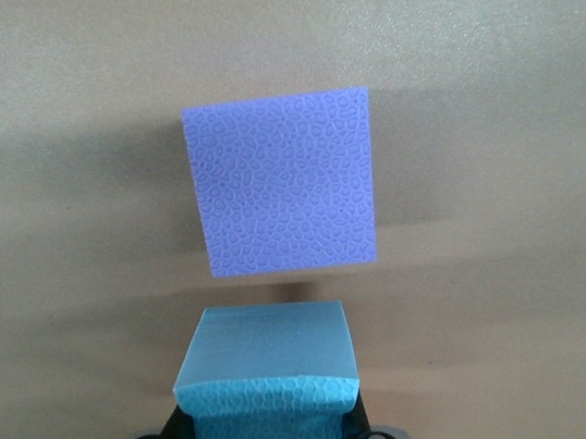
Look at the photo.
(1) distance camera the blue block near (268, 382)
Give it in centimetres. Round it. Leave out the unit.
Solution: 13
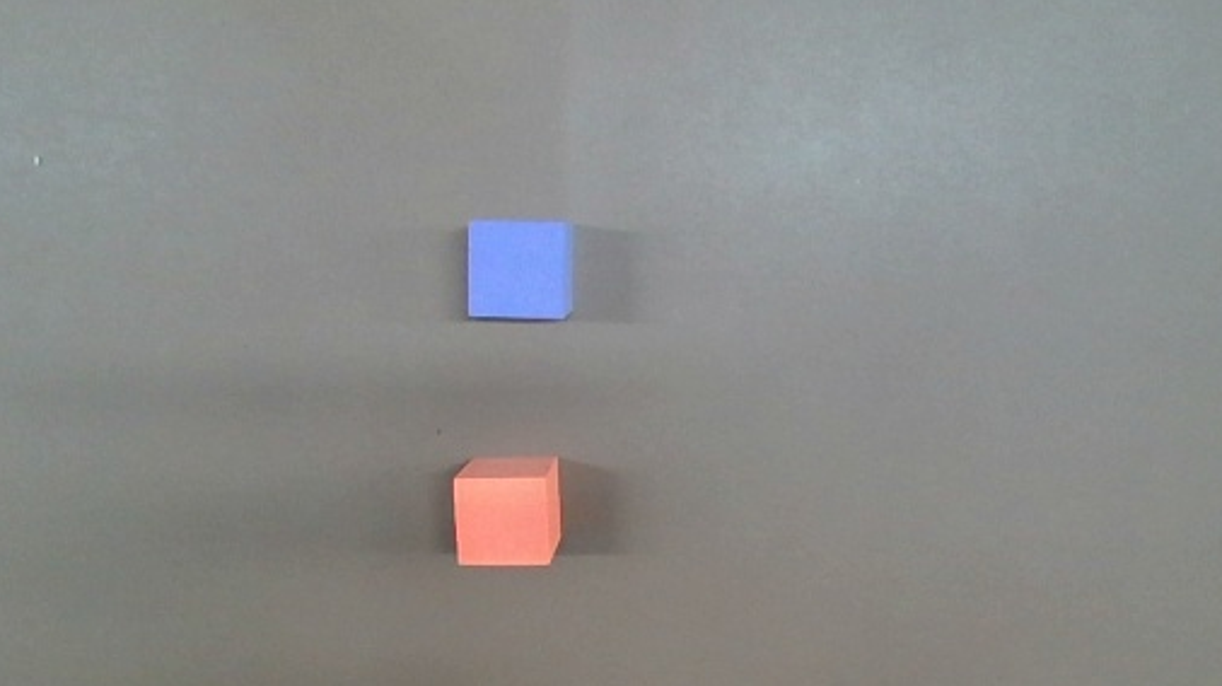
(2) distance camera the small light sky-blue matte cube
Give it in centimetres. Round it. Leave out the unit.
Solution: 58
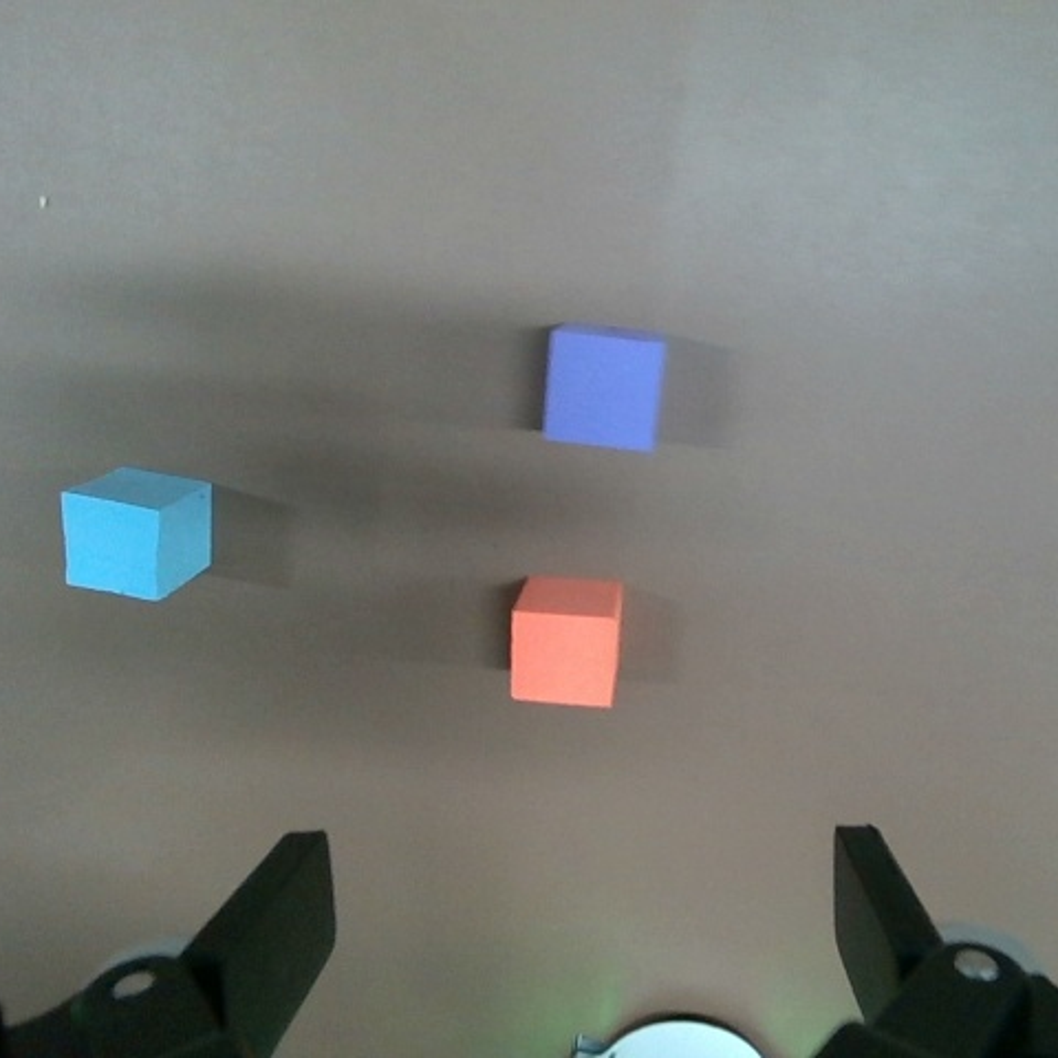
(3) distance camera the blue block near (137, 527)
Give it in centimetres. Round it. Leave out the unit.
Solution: 50
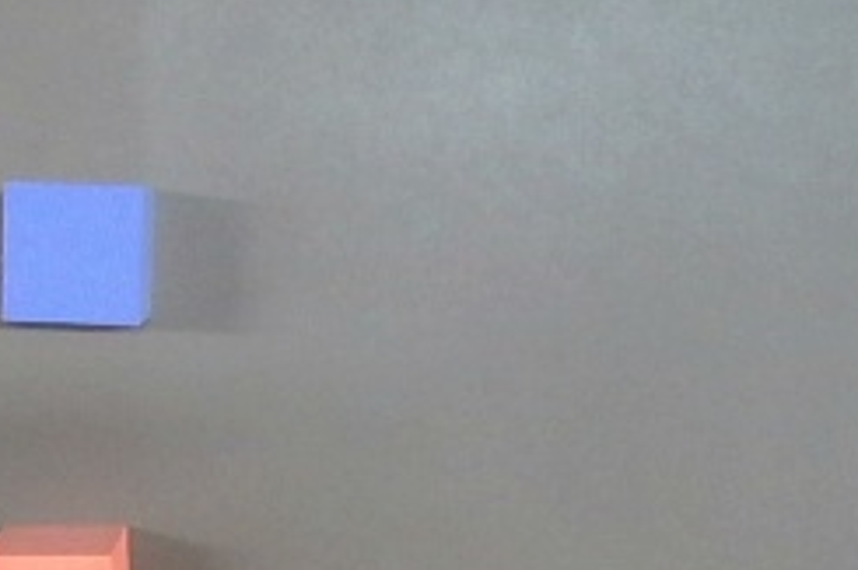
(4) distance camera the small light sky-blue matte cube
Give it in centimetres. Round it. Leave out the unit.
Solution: 58
